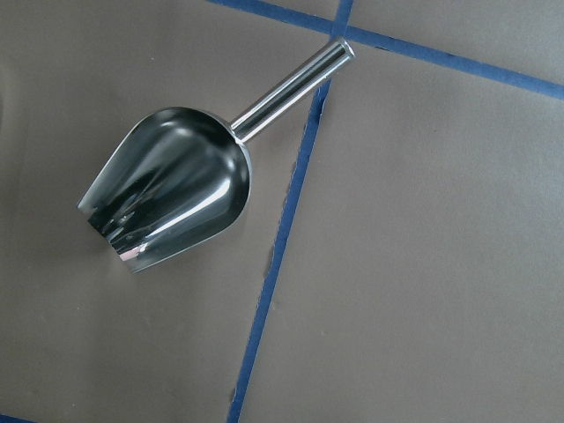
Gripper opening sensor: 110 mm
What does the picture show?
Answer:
A shiny metal scoop lies on a greyish tiled surface with blue lines between the tiles.
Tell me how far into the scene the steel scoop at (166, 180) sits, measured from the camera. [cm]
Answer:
Around 30.5cm
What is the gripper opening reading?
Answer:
110 mm
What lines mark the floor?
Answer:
Blue lines run between the plain greyish tiles.
